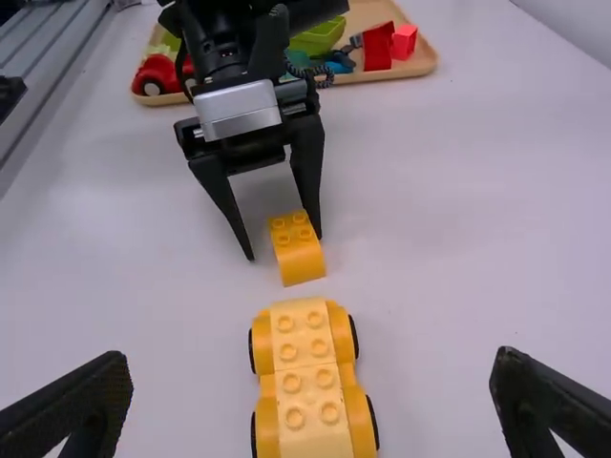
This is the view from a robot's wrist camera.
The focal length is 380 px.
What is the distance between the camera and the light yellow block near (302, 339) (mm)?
196 mm
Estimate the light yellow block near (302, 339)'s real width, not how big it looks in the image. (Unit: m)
0.031 m
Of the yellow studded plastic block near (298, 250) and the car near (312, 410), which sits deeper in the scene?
the yellow studded plastic block
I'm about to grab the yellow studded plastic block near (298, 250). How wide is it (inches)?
1.3 in
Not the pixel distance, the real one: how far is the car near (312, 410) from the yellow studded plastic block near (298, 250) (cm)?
11.2 cm
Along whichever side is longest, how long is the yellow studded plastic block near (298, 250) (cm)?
5.1 cm
